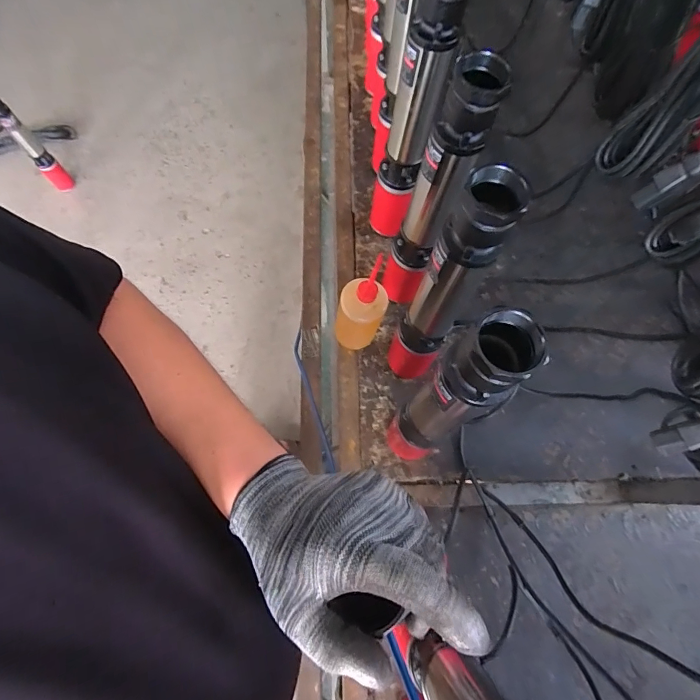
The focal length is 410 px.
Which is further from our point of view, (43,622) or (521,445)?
(521,445)

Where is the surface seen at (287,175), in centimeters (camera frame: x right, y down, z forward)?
(-27.1, -75.4, 176.1)

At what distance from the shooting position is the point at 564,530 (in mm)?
665

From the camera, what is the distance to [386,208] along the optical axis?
81.2 cm

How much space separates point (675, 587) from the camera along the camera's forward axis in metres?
0.639

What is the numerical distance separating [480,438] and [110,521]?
2.010 feet

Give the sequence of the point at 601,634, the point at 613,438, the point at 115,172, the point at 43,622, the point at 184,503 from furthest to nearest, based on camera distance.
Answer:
the point at 115,172 → the point at 613,438 → the point at 601,634 → the point at 184,503 → the point at 43,622

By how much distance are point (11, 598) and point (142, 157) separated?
6.606 feet

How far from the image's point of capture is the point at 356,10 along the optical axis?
103.7 centimetres

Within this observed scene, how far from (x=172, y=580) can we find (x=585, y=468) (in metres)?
0.689

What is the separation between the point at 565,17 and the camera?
3.505 ft

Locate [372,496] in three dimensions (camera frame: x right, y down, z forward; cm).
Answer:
(1.4, 9.0, 25.0)

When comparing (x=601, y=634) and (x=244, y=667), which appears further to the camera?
(x=601, y=634)

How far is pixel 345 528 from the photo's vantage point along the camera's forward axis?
0.227m

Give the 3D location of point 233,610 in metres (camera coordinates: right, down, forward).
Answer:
(-0.078, 0.175, 0.274)

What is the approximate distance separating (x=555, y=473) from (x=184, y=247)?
1.547 meters

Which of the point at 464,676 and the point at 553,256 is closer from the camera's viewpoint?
the point at 464,676

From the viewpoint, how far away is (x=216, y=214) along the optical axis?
67.04 inches

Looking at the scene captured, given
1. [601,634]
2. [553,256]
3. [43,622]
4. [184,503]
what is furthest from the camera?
[553,256]

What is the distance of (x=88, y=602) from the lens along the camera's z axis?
0.194m

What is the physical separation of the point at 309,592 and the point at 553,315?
746 millimetres

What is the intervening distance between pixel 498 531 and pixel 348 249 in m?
0.571

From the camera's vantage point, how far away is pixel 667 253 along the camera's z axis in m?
0.410
